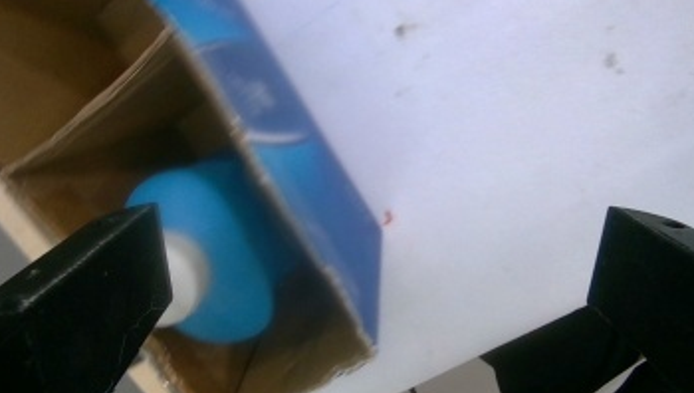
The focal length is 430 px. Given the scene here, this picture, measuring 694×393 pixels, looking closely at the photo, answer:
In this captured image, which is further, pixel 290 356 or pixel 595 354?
pixel 595 354

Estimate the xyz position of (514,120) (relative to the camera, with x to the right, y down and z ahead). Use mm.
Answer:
(120, -55, 312)

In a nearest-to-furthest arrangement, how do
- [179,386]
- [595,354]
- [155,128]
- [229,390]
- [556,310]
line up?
[179,386] < [229,390] < [155,128] < [556,310] < [595,354]

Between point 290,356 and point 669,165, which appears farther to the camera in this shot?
point 669,165

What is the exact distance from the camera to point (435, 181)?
327 mm

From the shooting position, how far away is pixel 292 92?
11.79 inches

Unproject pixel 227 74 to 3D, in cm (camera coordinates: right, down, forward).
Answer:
(-5.1, -5.1, 18.1)

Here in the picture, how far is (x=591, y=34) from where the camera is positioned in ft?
0.966

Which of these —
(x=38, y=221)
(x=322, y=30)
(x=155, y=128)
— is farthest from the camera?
(x=322, y=30)

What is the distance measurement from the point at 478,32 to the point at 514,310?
0.710 feet

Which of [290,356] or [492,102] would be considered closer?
[290,356]

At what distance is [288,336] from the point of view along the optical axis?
10.04 inches

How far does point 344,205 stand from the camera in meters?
0.261

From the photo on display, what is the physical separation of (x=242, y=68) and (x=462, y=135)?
17.3 cm

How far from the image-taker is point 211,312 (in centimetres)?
17.4

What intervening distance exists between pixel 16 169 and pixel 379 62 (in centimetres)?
22.5

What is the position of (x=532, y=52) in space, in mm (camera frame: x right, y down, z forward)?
(127, -99, 299)

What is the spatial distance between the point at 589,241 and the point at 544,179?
0.062 meters

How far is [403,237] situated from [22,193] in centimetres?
24.7

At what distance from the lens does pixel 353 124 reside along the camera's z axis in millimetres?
320

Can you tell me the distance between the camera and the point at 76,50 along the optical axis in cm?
26.3

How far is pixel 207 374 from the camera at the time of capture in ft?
0.715

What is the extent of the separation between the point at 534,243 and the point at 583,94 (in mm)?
113
